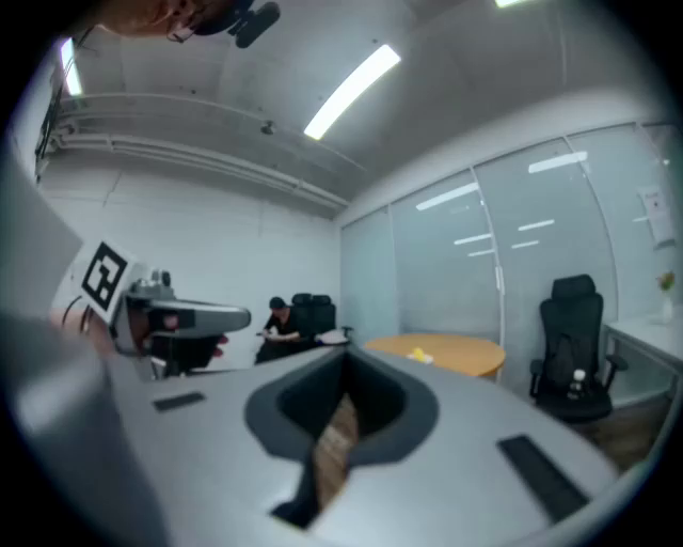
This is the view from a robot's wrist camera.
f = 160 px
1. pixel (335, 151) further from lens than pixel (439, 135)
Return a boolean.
True
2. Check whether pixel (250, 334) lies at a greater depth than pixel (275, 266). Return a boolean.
False
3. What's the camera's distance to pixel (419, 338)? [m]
1.33 m.
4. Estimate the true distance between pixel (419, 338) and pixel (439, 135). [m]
2.38 m or so.
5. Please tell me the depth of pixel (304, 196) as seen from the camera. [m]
Around 2.48 m.
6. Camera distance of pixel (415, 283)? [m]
1.71 m or so.
